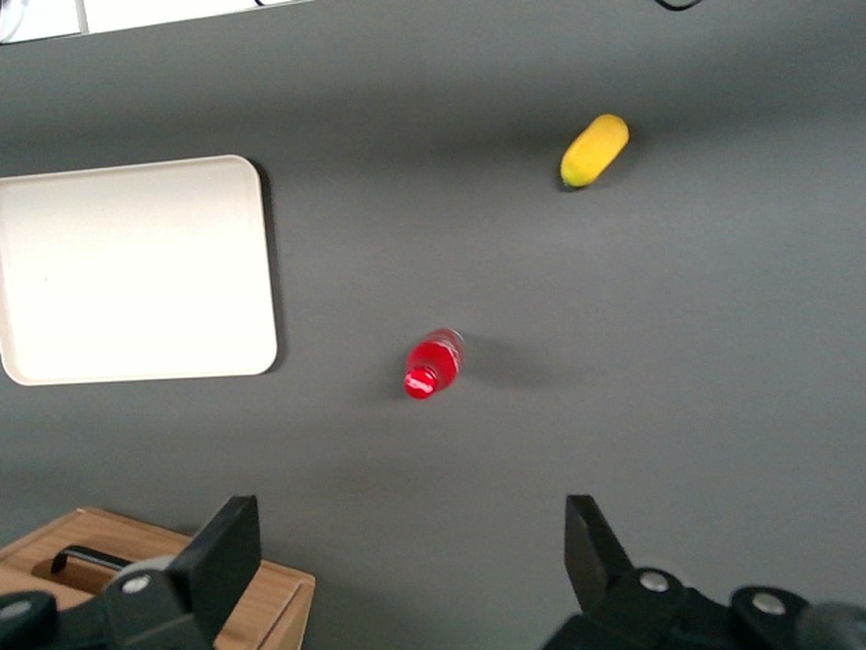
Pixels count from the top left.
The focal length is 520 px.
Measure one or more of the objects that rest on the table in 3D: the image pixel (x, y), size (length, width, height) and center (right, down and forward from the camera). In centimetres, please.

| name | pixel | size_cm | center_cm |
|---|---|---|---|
| red bottle | [436, 362] | [4.5, 4.3, 18.5] | [0.6, 3.3, 53.8] |
| yellow mango | [585, 160] | [8.0, 4.4, 4.8] | [17.2, -18.6, 56.3] |

